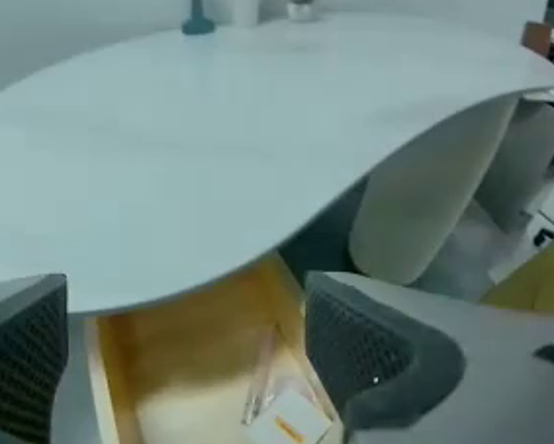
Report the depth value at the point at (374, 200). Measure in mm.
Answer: Approximately 899 millimetres.
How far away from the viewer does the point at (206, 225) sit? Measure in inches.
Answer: Approximately 8.3 inches.
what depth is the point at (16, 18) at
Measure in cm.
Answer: Approximately 36.2 centimetres.
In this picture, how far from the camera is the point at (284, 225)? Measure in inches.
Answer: Approximately 8.6 inches.
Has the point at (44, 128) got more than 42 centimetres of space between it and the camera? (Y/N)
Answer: N.
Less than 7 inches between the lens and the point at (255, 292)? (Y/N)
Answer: N.
